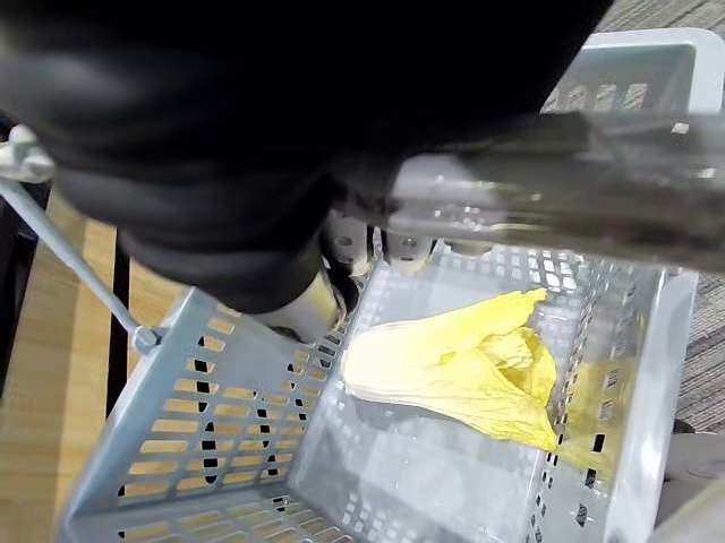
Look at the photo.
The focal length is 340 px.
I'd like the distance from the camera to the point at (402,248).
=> ~9.8cm
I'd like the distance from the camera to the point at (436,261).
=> ~36.4cm
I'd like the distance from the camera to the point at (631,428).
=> ~13.0cm
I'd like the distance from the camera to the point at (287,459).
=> ~34.9cm
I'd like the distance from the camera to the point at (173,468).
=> ~24.9cm
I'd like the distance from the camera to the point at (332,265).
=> ~10.7cm
